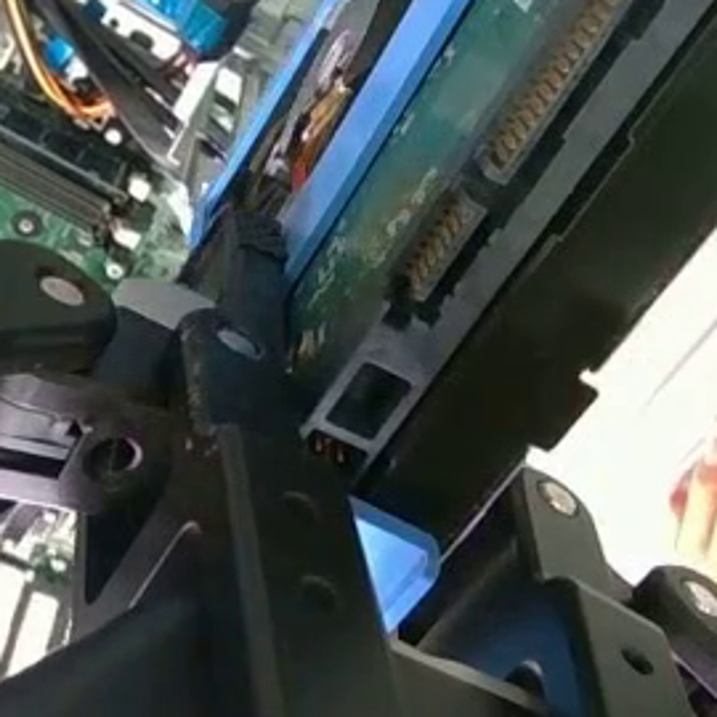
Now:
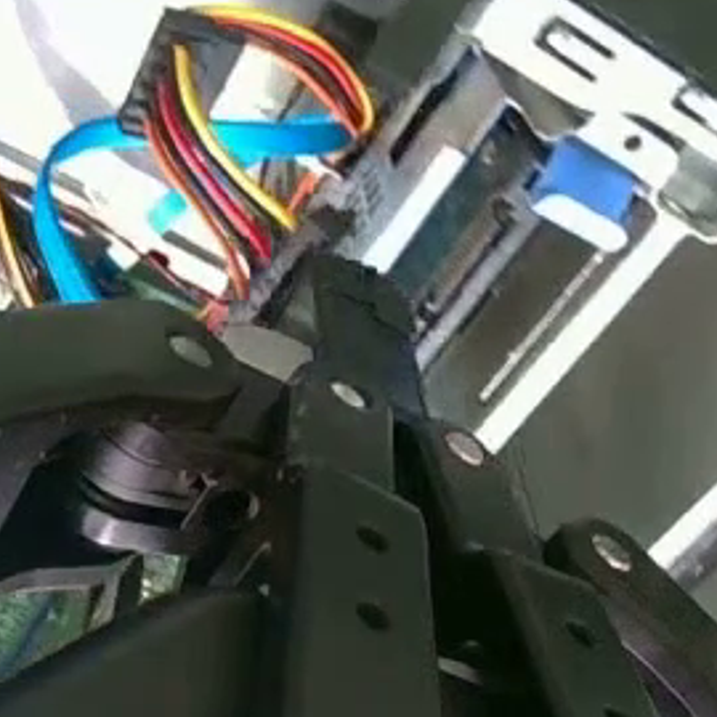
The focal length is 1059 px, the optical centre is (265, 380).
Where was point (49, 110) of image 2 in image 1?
out of view
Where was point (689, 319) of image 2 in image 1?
hidden
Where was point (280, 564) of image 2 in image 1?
on the gripper
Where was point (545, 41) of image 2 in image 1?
out of view
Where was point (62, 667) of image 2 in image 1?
on the gripper
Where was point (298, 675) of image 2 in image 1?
on the gripper
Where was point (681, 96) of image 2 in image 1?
out of view
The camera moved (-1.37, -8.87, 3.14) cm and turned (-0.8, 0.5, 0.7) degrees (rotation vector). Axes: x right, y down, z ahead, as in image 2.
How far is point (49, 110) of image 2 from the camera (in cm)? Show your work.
Same point in image 1: out of view, so can't triangulate
Estimated depth ≈ 33.4 cm
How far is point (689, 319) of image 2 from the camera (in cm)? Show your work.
Same point in image 1: hidden, so can't triangulate
Estimated depth ≈ 26.7 cm
